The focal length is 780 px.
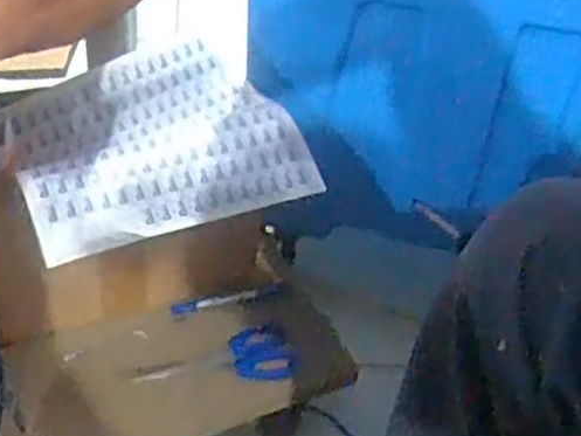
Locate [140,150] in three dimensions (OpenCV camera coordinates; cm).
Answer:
(-13.4, -6.1, 68.8)

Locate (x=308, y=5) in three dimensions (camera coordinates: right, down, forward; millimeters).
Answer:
(16, -197, 711)

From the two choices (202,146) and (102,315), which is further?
(102,315)

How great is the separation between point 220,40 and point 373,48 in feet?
0.583

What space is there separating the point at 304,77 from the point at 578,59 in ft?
0.825

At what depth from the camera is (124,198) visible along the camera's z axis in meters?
0.650

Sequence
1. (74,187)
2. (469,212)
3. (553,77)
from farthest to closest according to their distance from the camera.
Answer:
(469,212)
(553,77)
(74,187)

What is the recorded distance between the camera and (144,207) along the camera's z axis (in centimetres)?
65.2

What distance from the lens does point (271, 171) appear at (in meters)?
0.708

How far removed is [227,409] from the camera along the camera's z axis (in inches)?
28.82

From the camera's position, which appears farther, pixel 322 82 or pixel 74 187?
pixel 322 82

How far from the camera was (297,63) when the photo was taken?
0.755 m

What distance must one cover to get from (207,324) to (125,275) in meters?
0.097

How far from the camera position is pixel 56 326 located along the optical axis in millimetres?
768

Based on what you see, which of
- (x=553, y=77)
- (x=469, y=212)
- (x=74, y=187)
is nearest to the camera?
(x=74, y=187)

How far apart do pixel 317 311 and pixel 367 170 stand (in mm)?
158

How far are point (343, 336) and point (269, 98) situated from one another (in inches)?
10.02

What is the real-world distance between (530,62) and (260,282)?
352 mm

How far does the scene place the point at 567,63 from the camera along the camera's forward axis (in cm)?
71.2

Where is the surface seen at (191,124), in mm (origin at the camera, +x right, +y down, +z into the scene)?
(-98, -92, 755)

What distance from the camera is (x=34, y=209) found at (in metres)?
0.627

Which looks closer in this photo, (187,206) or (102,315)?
(187,206)

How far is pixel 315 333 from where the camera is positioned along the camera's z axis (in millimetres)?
809
